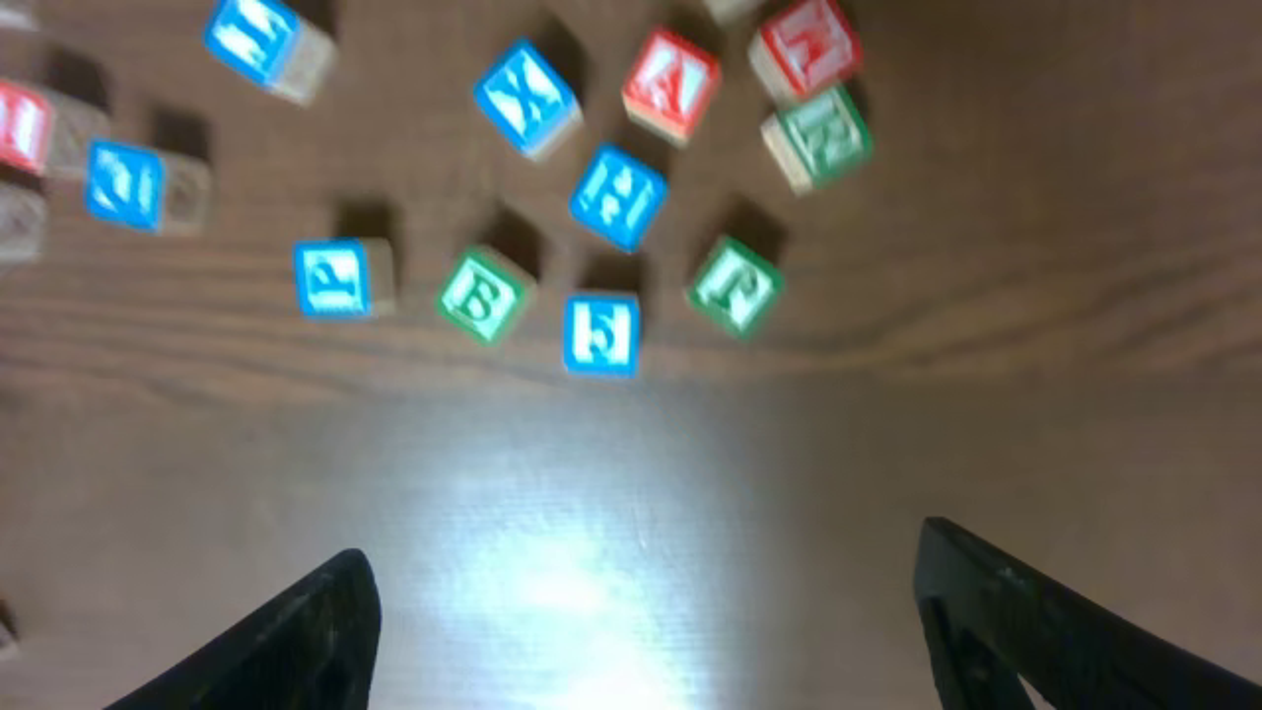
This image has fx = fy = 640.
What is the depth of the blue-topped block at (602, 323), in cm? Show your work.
Real size ≈ 3.4 cm
Edge pixels: (602, 294), (602, 375)
Size in the image = 375 − 294 = 81 px
Depth = focal length × real size ÷ size in the image = 640 × 3.4 ÷ 81 = 26.9 cm
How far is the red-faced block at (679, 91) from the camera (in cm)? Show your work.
Real size ≈ 3.1 cm
Edge pixels: (636, 67), (707, 106)
Size in the image = √((707 − 636)² + (106 − 67)²) = 81 px
Depth = focal length × real size ÷ size in the image = 640 × 3.1 ÷ 81 = 24.5 cm
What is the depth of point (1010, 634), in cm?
7.2
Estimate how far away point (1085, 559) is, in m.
0.307
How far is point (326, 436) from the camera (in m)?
0.310
